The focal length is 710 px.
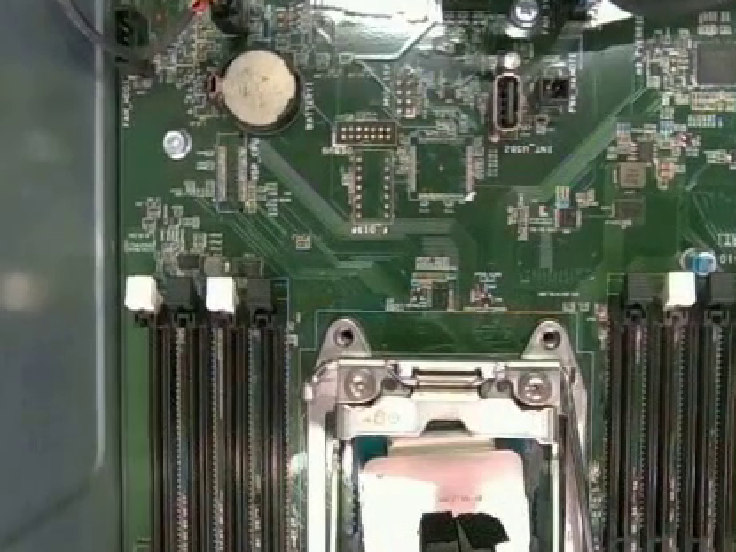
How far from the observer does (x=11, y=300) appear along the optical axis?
0.15 metres

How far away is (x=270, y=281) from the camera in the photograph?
18.0 cm

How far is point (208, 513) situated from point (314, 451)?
3.4cm

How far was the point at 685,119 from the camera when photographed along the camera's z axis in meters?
0.18

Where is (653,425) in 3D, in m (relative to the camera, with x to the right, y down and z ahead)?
(0.077, 0.040, 0.185)

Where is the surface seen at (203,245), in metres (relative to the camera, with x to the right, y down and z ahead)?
(-0.045, -0.008, 0.197)

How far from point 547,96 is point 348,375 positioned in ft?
0.29

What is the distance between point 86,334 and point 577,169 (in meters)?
0.14

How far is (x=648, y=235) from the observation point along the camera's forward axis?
0.18m

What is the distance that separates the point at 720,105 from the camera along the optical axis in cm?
18.3

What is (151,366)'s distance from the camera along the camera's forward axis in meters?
0.20

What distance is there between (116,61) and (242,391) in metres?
0.10

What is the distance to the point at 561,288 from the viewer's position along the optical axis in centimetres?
18.8

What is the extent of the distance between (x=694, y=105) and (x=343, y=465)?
13.6 centimetres

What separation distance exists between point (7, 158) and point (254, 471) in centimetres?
10.0

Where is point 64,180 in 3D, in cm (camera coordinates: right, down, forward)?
(-7.4, -2.3, 17.6)

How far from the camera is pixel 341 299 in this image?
0.19m

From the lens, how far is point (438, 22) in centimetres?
18.9
